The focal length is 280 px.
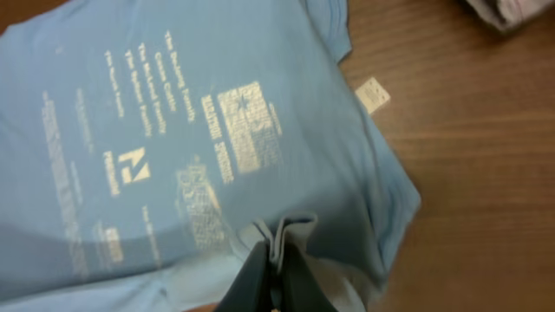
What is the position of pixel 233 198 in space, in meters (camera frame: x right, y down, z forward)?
(-0.044, 0.046, 0.301)

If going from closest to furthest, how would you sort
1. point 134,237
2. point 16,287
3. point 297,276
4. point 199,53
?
point 297,276, point 199,53, point 134,237, point 16,287

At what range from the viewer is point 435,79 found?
24.5cm

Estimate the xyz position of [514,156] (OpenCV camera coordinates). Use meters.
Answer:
(0.195, 0.001, 0.226)

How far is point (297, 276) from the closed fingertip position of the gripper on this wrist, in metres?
0.028

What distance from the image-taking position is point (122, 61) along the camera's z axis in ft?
1.148

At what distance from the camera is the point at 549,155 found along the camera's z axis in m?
0.220

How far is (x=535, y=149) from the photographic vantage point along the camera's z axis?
0.222m

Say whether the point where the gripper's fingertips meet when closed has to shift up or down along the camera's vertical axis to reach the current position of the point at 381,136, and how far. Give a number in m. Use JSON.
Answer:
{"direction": "up", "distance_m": 0.052}

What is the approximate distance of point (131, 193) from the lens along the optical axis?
0.342 m

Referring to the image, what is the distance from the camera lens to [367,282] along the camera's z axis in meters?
0.256

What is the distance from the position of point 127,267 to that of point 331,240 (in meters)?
0.253

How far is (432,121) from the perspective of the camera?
245 millimetres

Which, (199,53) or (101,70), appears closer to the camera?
(199,53)

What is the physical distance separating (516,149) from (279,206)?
208 millimetres

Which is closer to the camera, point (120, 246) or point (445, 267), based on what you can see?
point (445, 267)

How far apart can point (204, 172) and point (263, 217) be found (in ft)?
0.274

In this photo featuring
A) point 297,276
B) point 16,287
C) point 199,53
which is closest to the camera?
point 297,276

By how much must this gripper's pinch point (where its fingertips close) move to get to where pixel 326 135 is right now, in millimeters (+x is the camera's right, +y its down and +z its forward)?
(50, -53, 177)

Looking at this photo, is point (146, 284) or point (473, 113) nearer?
point (473, 113)

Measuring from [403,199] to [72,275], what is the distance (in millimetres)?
420

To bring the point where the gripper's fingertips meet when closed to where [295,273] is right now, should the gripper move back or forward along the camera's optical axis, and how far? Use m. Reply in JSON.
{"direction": "back", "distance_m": 0.026}

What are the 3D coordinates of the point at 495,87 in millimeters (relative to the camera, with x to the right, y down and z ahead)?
(183, -55, 231)

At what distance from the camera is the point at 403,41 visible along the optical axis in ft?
0.829

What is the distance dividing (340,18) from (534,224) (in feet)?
0.787

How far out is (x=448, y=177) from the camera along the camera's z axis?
0.789ft

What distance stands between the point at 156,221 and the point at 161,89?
0.511 feet
